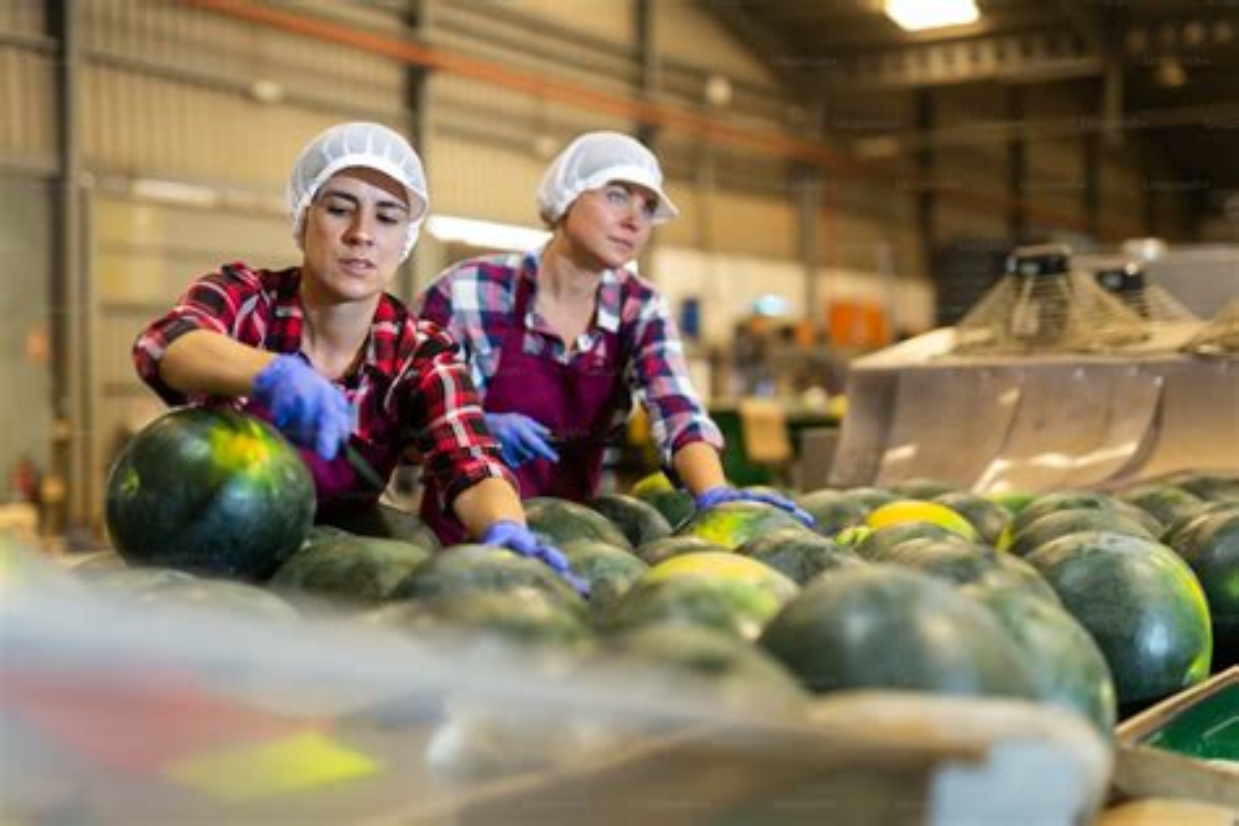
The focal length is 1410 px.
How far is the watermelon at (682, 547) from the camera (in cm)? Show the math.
Edges: (636, 551), (728, 549)
Real size ≈ 13.2 cm
Apparent size = √((728 - 636)² + (551 - 549)²) = 92 px
Distance = focal length · real size / apparent size = 1410 · 13.2 / 92 = 202.3 cm
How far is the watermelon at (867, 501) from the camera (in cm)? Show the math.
Edges: (841, 491), (901, 498)
Real size ≈ 12.1 cm
Apparent size = √((901 - 841)² + (498 - 491)²) = 60 px
Distance = focal length · real size / apparent size = 1410 · 12.1 / 60 = 284.4 cm
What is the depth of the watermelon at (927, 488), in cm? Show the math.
Edges: (891, 488), (955, 488)
Real size ≈ 14.8 cm
Apparent size = 955 - 891 = 64 px
Distance = focal length · real size / apparent size = 1410 · 14.8 / 64 = 326.1 cm
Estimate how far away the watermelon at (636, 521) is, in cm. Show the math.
Edges: (588, 503), (672, 534)
Real size ≈ 16.8 cm
Apparent size = √((672 - 588)² + (534 - 503)²) = 90 px
Distance = focal length · real size / apparent size = 1410 · 16.8 / 90 = 263.2 cm
